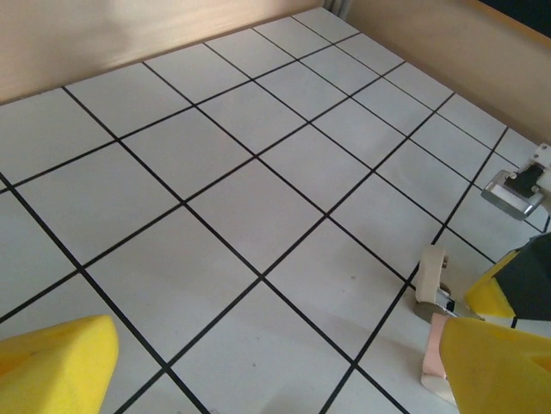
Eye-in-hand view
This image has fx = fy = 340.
Is the stapler seen at x=430, y=276 at a distance of less than 10 inches from the tips of the gripper fingers? (yes/no) -> Yes
